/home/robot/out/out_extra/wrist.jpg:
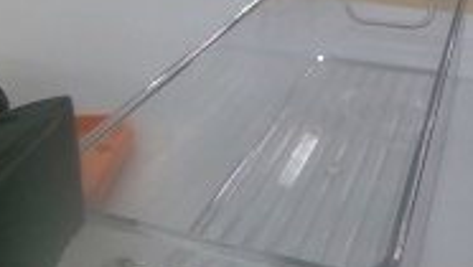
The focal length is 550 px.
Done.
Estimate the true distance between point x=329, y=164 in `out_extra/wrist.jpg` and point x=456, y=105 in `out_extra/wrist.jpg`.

Estimated: 9.4 cm.

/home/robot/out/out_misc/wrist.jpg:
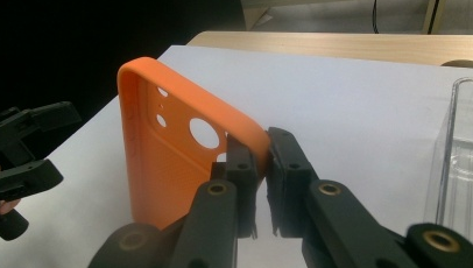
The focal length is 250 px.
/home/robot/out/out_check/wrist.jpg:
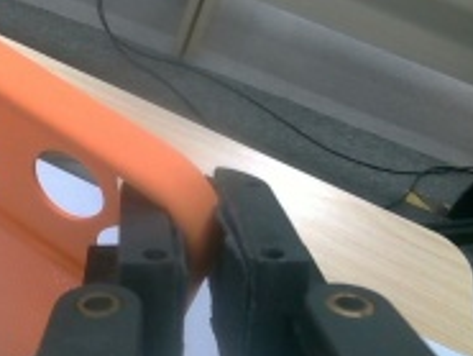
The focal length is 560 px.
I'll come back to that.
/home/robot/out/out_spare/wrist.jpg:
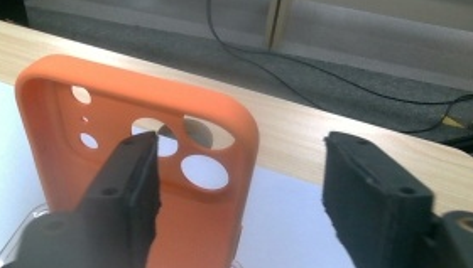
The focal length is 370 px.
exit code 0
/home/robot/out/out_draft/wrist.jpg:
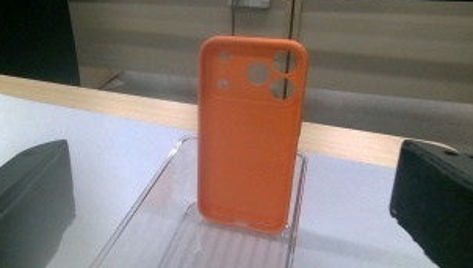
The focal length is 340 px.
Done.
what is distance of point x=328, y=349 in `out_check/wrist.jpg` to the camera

It's 6.4 cm away.

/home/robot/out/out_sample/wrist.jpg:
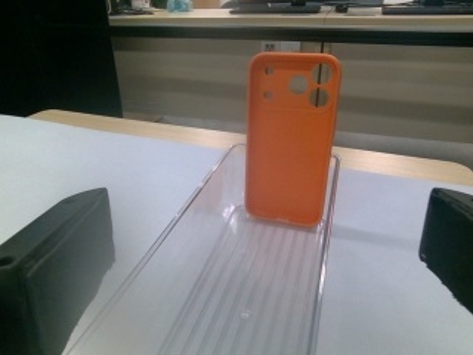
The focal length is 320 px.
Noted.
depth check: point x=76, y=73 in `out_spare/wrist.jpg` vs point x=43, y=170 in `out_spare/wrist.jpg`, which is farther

That's point x=43, y=170 in `out_spare/wrist.jpg`.

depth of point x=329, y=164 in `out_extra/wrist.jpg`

27.3 cm or so.

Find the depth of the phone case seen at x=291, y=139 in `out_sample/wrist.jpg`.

Somewhere near 28.3 cm.

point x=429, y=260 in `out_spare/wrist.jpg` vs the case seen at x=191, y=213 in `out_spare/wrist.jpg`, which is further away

The case seen at x=191, y=213 in `out_spare/wrist.jpg`, it's more distant.

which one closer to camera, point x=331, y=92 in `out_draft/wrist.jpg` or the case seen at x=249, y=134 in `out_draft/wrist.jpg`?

It's the case seen at x=249, y=134 in `out_draft/wrist.jpg`.

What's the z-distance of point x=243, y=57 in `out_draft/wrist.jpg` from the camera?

Depth: 23.9 cm.

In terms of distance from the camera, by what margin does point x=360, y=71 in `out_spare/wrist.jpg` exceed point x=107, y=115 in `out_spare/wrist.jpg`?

I'd say 144.5 cm.

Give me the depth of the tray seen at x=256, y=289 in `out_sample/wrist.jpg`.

24.9 cm.

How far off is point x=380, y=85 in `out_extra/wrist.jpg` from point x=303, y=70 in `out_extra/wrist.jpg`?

Close to 5.1 cm.

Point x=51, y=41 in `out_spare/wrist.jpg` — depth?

I'd estimate 39.2 cm.

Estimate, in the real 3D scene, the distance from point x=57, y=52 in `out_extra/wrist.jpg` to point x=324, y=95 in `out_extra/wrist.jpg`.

Roughly 20.8 cm in a straight line.

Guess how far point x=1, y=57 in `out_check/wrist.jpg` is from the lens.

8.6 cm, roughly.

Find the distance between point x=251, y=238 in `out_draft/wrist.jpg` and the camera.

It's 28.1 cm away.

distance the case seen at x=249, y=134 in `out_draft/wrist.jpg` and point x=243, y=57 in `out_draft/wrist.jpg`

Estimated: 5.7 cm.

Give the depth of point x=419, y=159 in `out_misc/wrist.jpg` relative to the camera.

Its depth is about 24.9 cm.

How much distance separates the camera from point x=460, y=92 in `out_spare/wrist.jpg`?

Estimated at 153.5 cm.

